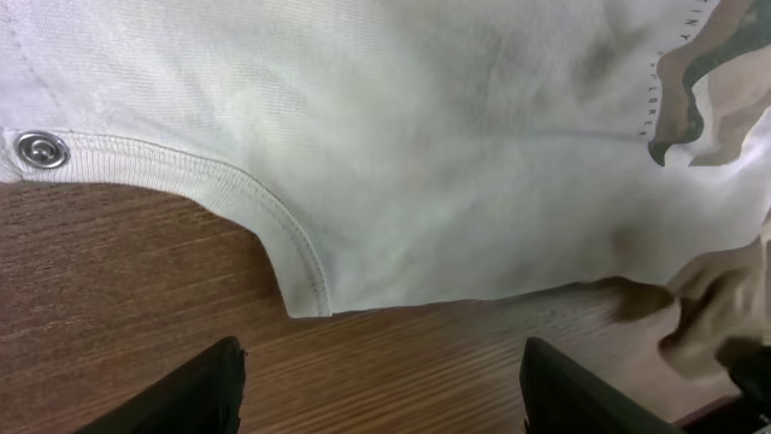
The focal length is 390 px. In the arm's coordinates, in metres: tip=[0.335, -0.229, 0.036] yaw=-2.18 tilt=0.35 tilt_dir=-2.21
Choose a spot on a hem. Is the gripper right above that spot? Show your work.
Hem: pixel (289, 241)
Going straight down, the gripper lands at: (338, 257)
Error right in the picture ≈ -0.015 m
Error up in the picture ≈ 0.009 m
Picture right, in the arm's axes = (cos(yaw), sin(yaw)) = (cos(-2.18), sin(-2.18)) = (-0.572, -0.820)
Picture up, in the arm's axes = (-sin(yaw), cos(yaw)) = (0.820, -0.572)
Move = error right * picture right + error up * picture up = -0.015 * (-0.572, -0.820) + 0.009 * (0.820, -0.572) = (0.016, 0.007) m
Goal = tip + move = (0.335, -0.229) + (0.016, 0.007) = (0.351, -0.222) m
Distance to move = sqrt(0.016^2 + 0.007^2) = 0.017 m
Lined up (within 0.02 m)? 0.017 < 0.02, so yes
